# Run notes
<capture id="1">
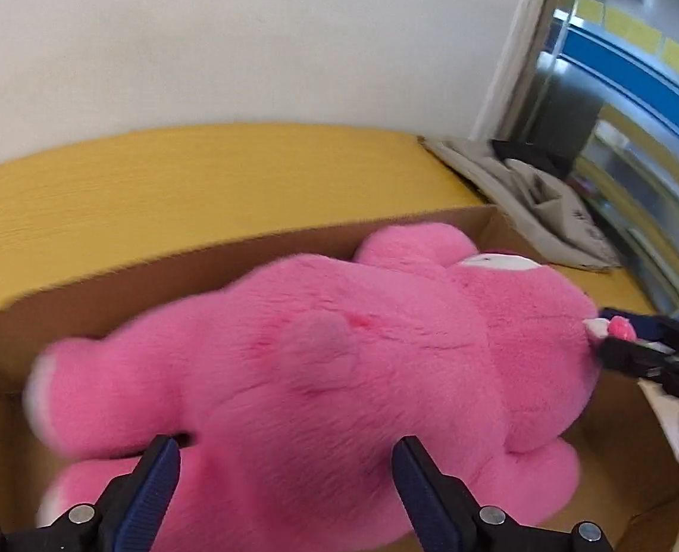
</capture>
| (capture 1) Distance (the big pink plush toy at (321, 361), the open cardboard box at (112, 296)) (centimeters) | 12.5 |
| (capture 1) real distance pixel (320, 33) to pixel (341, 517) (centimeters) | 66.1 |
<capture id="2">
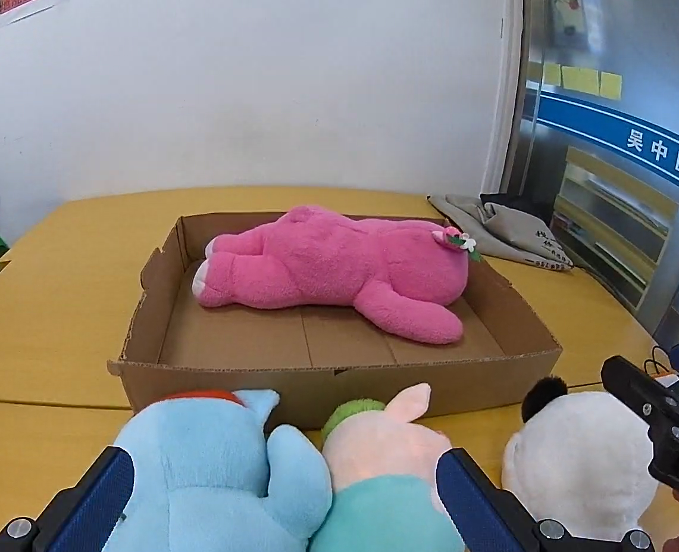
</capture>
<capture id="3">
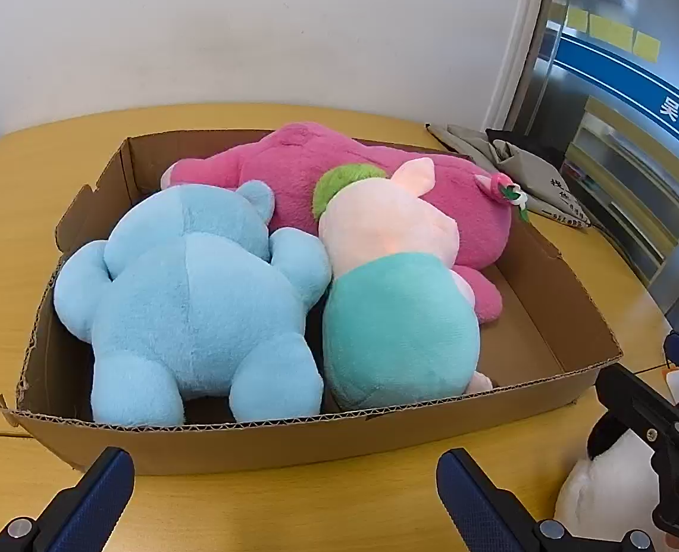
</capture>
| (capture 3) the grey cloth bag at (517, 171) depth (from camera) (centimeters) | 65.3 |
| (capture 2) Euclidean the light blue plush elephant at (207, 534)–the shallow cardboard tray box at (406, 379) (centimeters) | 20.6 |
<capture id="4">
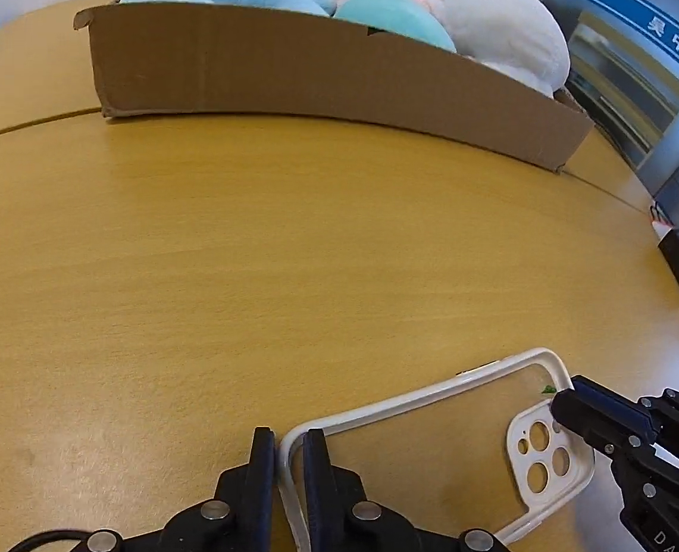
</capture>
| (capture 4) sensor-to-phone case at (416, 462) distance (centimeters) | 13.1 |
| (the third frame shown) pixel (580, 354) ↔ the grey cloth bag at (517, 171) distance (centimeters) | 46.0 |
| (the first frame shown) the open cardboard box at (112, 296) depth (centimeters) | 17.0 |
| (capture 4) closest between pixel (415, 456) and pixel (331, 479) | pixel (331, 479) |
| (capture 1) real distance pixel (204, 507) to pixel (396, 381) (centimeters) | 9.1 |
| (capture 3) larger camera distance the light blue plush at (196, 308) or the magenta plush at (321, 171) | magenta plush |
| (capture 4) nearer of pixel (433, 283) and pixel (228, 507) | pixel (228, 507) |
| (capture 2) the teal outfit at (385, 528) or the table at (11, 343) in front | teal outfit |
